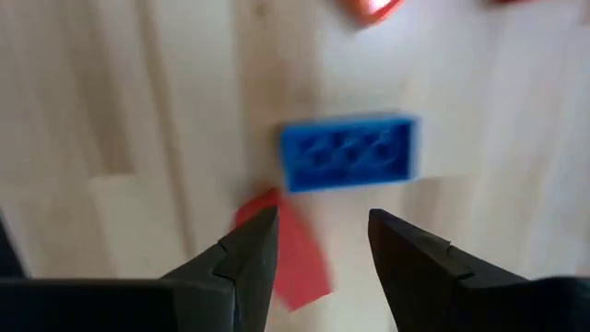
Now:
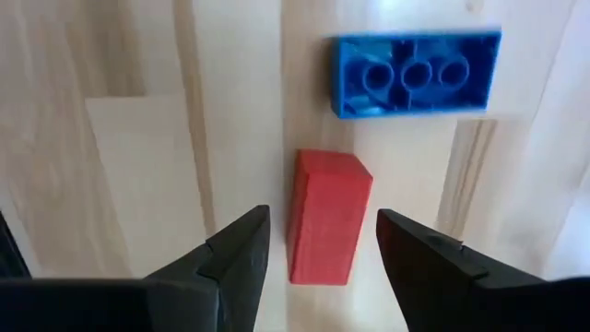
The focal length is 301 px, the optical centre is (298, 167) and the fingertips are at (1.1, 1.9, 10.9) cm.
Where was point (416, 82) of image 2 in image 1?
[352, 159]
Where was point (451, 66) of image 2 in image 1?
[381, 146]
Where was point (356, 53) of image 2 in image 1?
[300, 141]
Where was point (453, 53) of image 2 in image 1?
[380, 136]
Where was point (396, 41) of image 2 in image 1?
[332, 130]
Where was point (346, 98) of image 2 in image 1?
[295, 176]
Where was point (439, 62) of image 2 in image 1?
[370, 143]
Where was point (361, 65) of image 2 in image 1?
[305, 150]
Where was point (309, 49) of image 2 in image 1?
[267, 132]
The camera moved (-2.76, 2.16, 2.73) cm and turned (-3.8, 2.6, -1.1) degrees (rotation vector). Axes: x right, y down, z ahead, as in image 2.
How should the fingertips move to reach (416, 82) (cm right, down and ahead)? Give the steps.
Match in image 1: (352, 159)
Lens distortion: small
Corrected for the turn = (352, 159) rotated by (3.8, -2.6, 1.1) degrees = (339, 140)
Disparity in x = 339 - 416 = -77 px
Pixels from centre = 339 - 298 = 41 px
Depth = (focal length * move right - pixels from centre * move ahead) / disparity = (301 * (-2.76) - 41 * 2.73) / (-77) = (-830.76 - 111.93) / (-77) = -942.69 / (-77) = 12.2 cm
Right of the camera = (x - centre x) * depth / focal length = (416 - 298) * 12.2 / 301 = 4.8 cm
Down from the camera = (y - centre y) * depth / focal length = (82 - 167) * 12.2 / 301 = -3.4 cm
From the fingertips = (right, down, depth) - fingertips = (4.8, -3.4, 12.2) - (1.1, 1.9, 10.9) = (3.7, -5.3, 1.3) cm
If I closed now, would that point be between the fingertips? no
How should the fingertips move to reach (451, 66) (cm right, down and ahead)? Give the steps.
Match in image 1: (381, 146)
Lens distortion: small
Corrected for the turn = (381, 146) rotated by (3.8, -2.6, 1.1) degrees = (368, 128)
Disparity in x = 368 - 451 = -83 px
Pixels from centre = 368 - 298 = 70 px
Depth = (focal length * move right - pixels from centre * move ahead) / disparity = (301 * (-2.76) - 70 * 2.73) / (-83) = (-830.76 - 191.1) / (-83) = -1021.86 / (-83) = 12.3 cm
Right of the camera = (x - centre x) * depth / focal length = (451 - 298) * 12.3 / 301 = 6.3 cm
Down from the camera = (y - centre y) * depth / focal length = (66 - 167) * 12.3 / 301 = -4.1 cm
From the fingertips = (right, down, depth) - fingertips = (6.3, -4.1, 12.3) - (1.1, 1.9, 10.9) = (5.2, -6.0, 1.4) cm
If I closed now, would that point be between the fingertips? no
